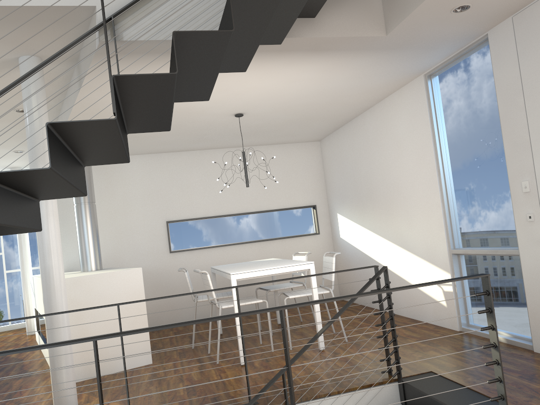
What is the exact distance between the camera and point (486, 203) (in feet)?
11.5

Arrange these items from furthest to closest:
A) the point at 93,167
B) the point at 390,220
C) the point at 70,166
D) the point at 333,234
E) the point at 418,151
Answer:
the point at 333,234, the point at 93,167, the point at 390,220, the point at 418,151, the point at 70,166

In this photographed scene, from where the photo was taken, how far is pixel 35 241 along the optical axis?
7.71 meters

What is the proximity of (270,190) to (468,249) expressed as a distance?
3082 millimetres

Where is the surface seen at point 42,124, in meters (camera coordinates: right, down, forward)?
(-1.55, -0.62, 3.19)

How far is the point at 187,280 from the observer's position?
453 cm

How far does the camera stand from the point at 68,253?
5.64m

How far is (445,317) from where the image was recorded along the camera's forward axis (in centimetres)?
407

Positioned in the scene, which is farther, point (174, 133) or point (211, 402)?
point (174, 133)

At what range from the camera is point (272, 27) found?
2.66 metres

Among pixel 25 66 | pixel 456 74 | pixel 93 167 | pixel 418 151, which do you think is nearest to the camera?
pixel 25 66

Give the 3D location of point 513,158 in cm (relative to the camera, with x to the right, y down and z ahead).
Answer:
(163, -37, 312)

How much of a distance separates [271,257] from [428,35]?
3.70 m

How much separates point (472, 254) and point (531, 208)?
83 cm

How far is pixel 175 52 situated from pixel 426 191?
2.82 metres

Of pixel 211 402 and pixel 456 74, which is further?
pixel 456 74

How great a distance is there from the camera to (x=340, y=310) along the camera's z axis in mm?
2849

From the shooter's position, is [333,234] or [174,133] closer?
[174,133]

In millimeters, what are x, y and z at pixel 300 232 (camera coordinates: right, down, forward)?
(418, 242, 6447)

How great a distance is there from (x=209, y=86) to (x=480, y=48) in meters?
2.12

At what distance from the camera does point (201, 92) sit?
2.60 meters

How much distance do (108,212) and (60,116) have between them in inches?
62.9

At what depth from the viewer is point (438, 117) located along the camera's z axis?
3967 millimetres
